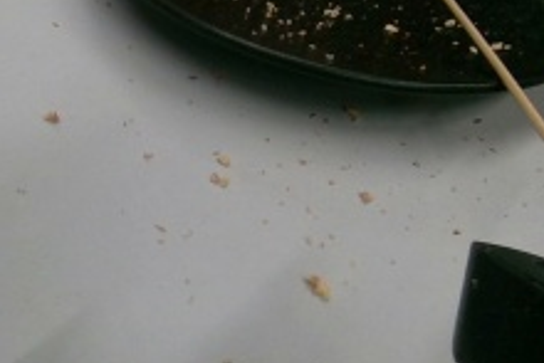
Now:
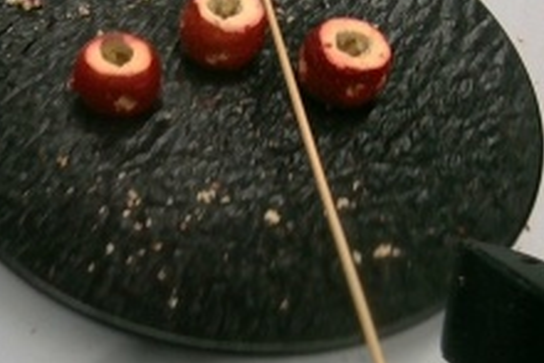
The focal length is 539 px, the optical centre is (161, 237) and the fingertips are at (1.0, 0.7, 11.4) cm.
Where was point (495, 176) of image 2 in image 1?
out of view
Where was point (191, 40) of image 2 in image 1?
out of view
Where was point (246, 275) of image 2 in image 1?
[380, 56]
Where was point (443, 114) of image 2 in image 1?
out of view
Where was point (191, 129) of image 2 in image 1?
out of view
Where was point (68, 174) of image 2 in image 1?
out of view
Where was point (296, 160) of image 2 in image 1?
out of view
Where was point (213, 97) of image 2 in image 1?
out of view
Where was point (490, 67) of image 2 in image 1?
out of view
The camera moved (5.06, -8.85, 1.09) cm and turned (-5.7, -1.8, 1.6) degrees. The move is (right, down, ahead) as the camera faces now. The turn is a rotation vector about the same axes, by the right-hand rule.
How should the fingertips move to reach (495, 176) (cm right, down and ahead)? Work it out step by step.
Same point in image 1: out of view, so can't triangulate
Estimated depth ≈ 17.0 cm
Right of the camera ≈ 10.7 cm
Down from the camera ≈ -2.0 cm
From the fingertips = (right, down, depth) - fingertips = (10.7, -2.0, 17.0) - (1.0, 0.7, 11.4) = (9.7, -2.7, 5.6) cm
Would closing now pinch that exact spot? no
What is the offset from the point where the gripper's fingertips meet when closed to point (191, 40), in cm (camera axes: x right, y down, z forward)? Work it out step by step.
Same point in image 1: out of view, so can't triangulate
Estimated depth ≈ 19.1 cm
Right of the camera = (x - centre x) × depth / focal length = (191 - 161) × 19.1 / 539 = 1.1 cm
Down from the camera = (y - centre y) × depth / focal length = (40 - 237) × 19.1 / 539 = -7.0 cm
From the fingertips = (right, down, depth) - fingertips = (1.1, -7.0, 19.1) - (1.0, 0.7, 11.4) = (0.1, -7.7, 7.7) cm
Would closing now pinch that exact spot? no
